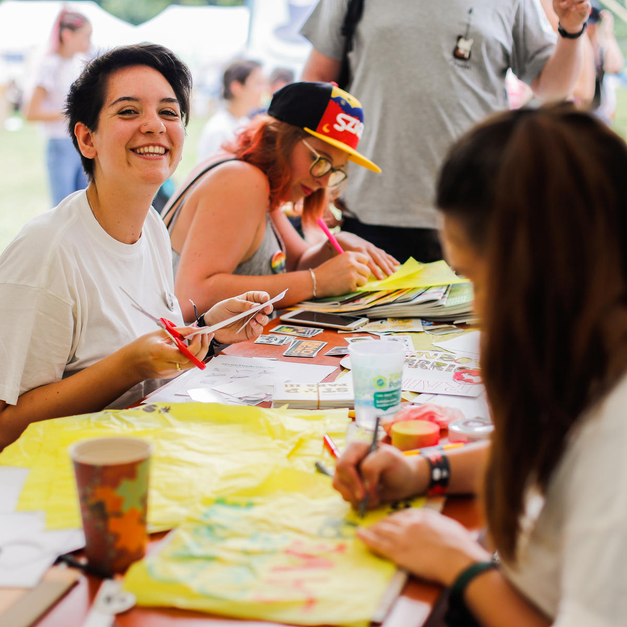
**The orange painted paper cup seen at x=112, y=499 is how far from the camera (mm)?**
Approx. 868 millimetres.

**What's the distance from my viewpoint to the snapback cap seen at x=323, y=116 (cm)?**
Approx. 172.3 centimetres.

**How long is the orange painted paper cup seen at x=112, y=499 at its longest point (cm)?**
Approx. 12.1 centimetres.

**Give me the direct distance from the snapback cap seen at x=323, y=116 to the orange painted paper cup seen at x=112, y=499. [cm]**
Approx. 101.5 centimetres.

